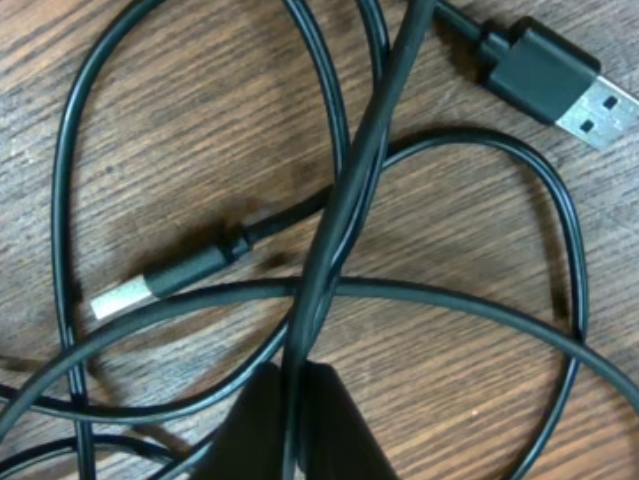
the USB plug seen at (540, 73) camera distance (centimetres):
10.5
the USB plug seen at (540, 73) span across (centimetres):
1.4
